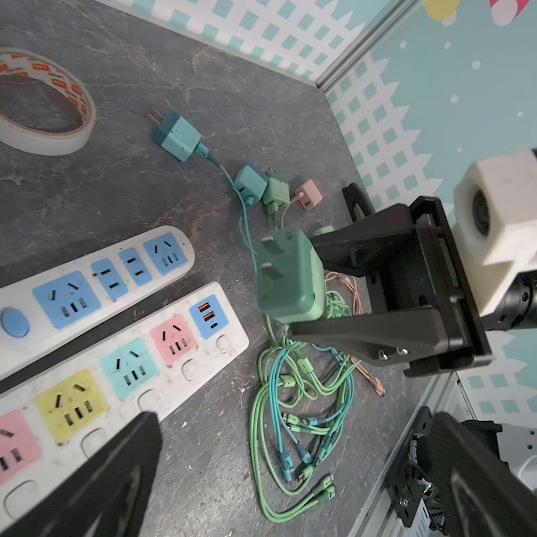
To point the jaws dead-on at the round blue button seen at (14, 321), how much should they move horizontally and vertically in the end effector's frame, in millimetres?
left by 188 mm, then down by 39 mm
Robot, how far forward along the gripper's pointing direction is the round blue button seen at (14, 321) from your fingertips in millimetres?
102 mm
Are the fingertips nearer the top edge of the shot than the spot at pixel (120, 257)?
no
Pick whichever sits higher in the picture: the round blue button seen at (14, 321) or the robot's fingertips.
the round blue button seen at (14, 321)
